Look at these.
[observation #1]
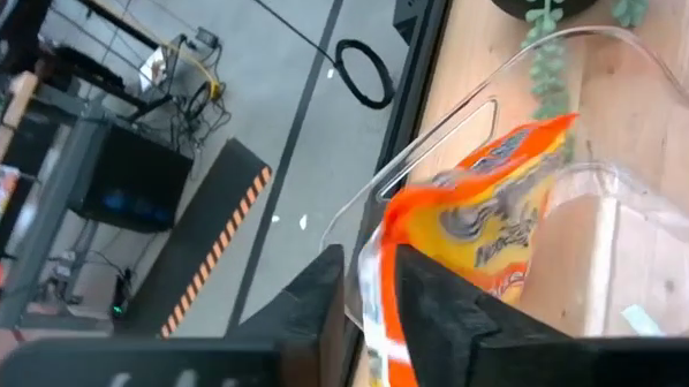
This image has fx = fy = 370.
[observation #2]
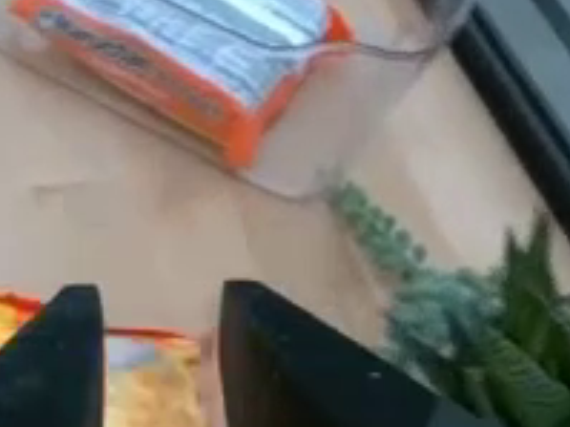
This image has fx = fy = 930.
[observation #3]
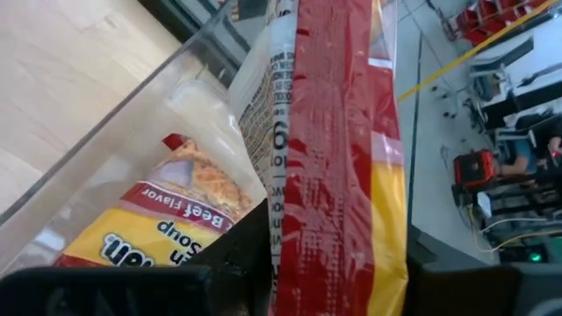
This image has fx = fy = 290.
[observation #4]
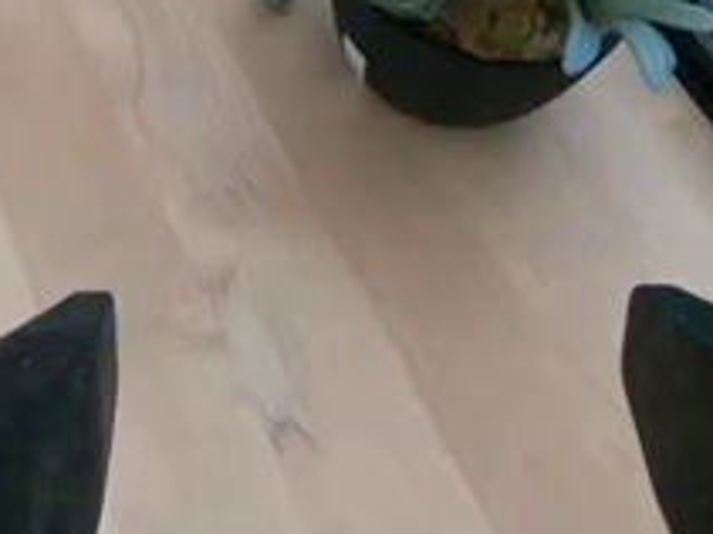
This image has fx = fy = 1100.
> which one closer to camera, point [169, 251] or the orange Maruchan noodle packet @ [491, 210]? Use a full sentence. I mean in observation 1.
From the camera's viewpoint, the closer of point [169, 251] and the orange Maruchan noodle packet @ [491, 210] is the orange Maruchan noodle packet @ [491, 210].
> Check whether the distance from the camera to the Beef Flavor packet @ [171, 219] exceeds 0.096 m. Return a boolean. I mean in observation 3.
True
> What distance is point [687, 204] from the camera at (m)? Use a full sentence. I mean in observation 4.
Point [687, 204] is at a depth of 0.39 m.
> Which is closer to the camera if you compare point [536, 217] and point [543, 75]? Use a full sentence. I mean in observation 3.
Between point [536, 217] and point [543, 75], the one that comes first in depth is point [536, 217].
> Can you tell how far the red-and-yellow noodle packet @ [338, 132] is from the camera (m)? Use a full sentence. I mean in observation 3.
Along the camera's viewing axis, the red-and-yellow noodle packet @ [338, 132] is 0.07 m out.
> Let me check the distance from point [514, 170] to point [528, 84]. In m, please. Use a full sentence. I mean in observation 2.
The estimated distance from point [528, 84] to point [514, 170] is 0.05 m.
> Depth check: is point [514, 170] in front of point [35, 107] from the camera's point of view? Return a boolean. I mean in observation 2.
False
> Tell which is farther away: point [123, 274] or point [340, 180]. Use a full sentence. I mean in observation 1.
Of point [123, 274] and point [340, 180], the one with the larger depth is point [123, 274].
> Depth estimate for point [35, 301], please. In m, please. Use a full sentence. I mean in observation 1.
The image puts point [35, 301] at a depth of 2.16 m.
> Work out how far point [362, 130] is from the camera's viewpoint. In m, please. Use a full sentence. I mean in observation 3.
Point [362, 130] appears at a camera distance of 0.07 m.
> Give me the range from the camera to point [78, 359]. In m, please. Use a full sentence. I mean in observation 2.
The camera is separated from point [78, 359] by 0.08 m.
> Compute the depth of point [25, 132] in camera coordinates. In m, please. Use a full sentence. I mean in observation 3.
The distance between the camera and point [25, 132] comes out to 0.17 m.
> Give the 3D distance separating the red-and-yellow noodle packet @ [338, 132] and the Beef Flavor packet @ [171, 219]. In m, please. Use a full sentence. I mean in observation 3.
Going straight from the red-and-yellow noodle packet @ [338, 132] to the Beef Flavor packet @ [171, 219] covers 0.13 m.
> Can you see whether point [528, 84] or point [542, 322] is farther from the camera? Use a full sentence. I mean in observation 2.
Ranking point [528, 84] and point [542, 322] by depth, the farther comes out as point [528, 84].
